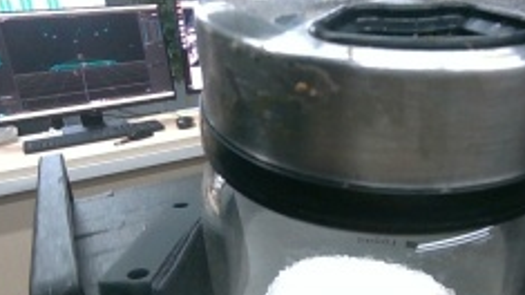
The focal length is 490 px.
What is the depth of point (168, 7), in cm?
170.4
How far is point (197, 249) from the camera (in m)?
0.090
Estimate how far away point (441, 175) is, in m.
0.061
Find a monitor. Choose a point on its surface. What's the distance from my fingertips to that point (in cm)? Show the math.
Where the fingertips would meet: pixel (372, 218), depth ≈ 11.4 cm
Monitor: pixel (74, 63), depth ≈ 157.8 cm
Ahead = object depth - fingertip depth = 157.8 - 11.4 = 146.4 cm
Right of the fingertips ≈ -84.8 cm
Down from the fingertips ≈ -40.8 cm
Straight-line distance = sqrt(ahead^2 + right^2 + down^2) = sqrt(146.4^2 + (-84.8)^2 + (-40.8)^2) = 174.0 cm
